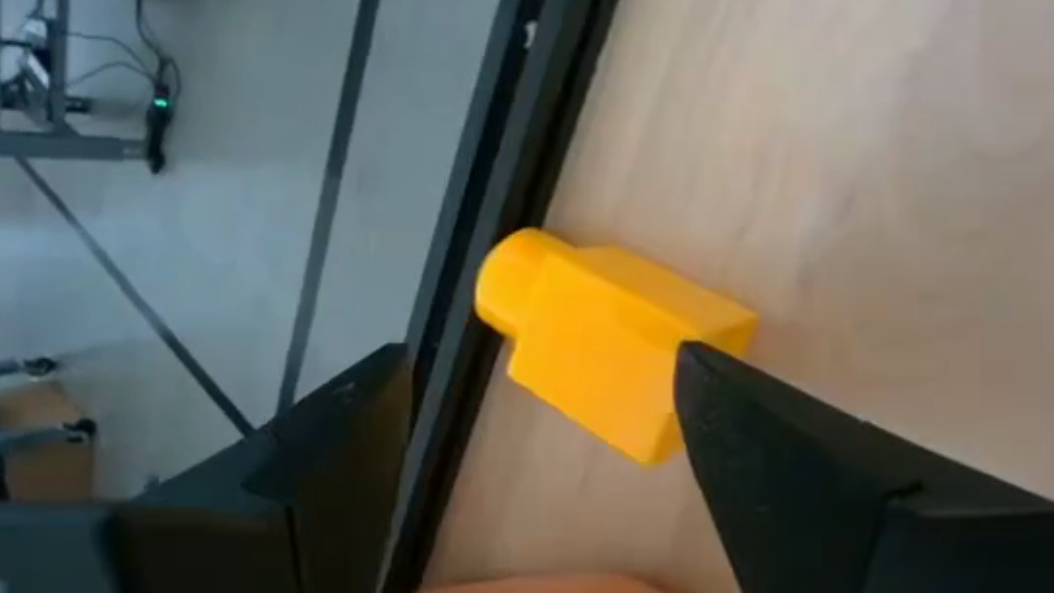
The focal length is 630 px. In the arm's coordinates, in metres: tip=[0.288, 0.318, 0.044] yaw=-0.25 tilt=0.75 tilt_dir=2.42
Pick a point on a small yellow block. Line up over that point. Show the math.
Small yellow block: at (597, 312)
Where the gripper would land: (602, 365)
Offset right in the picture ≈ -0.001 m
Offset up in the picture ≈ 0.010 m
Picture right, in the arm's axes = (cos(yaw), sin(yaw)) = (cos(-0.25), sin(-0.25)) = (0.969, -0.247)
Picture up, in the arm's axes = (-sin(yaw), cos(yaw)) = (0.247, 0.969)
Move = offset right * picture right + offset up * picture up = -0.001 * (0.969, -0.247) + 0.010 * (0.247, 0.969) = (0.002, 0.010) m
Target = tip + move = (0.288, 0.318) + (0.002, 0.010) = (0.290, 0.328) m
Length of the move = sqrt(0.002^2 + 0.010^2) = 0.010 m
Lined up to begin with (within 0.02 m)? 0.010 < 0.02, so yes
